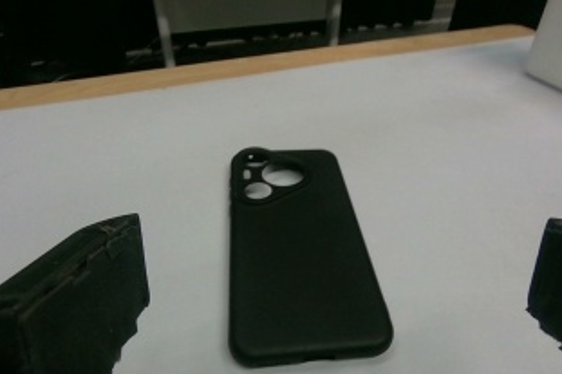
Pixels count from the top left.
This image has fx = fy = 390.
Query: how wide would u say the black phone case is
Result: 7.5 centimeters.
